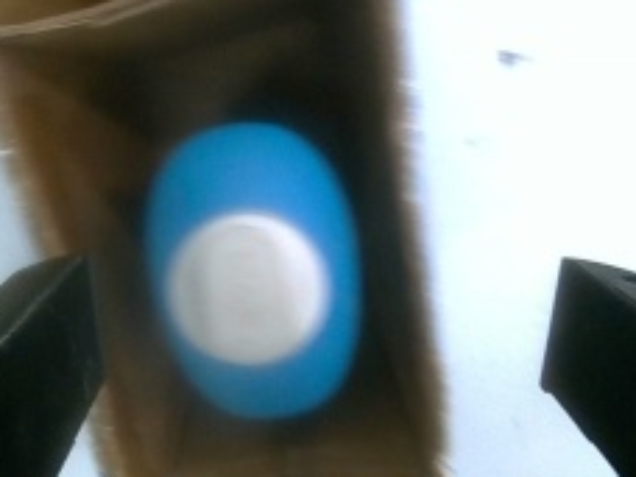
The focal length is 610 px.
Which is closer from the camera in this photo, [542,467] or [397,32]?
[397,32]

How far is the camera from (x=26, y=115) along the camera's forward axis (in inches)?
6.03

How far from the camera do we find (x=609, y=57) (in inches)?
12.06

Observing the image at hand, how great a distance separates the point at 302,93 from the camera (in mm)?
299

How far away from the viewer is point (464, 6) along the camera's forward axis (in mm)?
297

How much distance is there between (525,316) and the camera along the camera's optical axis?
330 mm

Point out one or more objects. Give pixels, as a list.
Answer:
- blue bottle (249, 271)
- box (397, 285)

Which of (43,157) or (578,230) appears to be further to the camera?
(578,230)

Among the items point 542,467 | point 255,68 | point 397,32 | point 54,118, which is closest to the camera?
point 397,32

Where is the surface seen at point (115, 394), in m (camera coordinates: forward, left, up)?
(0.174, 0.061, -0.047)

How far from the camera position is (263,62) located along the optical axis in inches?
11.61

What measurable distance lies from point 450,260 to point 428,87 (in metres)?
0.088

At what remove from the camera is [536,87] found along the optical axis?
0.307 m

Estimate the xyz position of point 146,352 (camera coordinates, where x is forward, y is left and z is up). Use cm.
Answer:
(20.7, 6.1, -4.0)

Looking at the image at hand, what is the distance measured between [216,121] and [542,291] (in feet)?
0.625

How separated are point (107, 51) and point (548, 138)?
21.5cm

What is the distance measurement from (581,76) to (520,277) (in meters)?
0.102

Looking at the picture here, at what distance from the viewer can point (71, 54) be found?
0.185 metres
